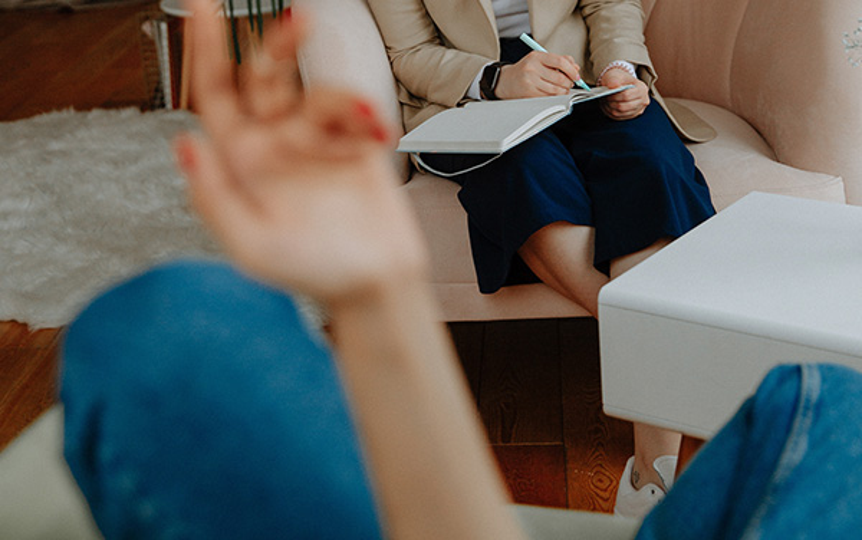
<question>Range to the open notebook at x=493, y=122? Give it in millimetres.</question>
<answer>1814 mm</answer>
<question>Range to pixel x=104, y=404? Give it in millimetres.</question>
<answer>1026 mm</answer>
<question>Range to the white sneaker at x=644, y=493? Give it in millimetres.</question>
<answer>1756 mm</answer>
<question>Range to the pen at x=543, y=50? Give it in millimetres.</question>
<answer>1957 mm</answer>
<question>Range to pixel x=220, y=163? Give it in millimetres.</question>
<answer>971 mm</answer>
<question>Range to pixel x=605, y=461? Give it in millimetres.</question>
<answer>1901 mm</answer>
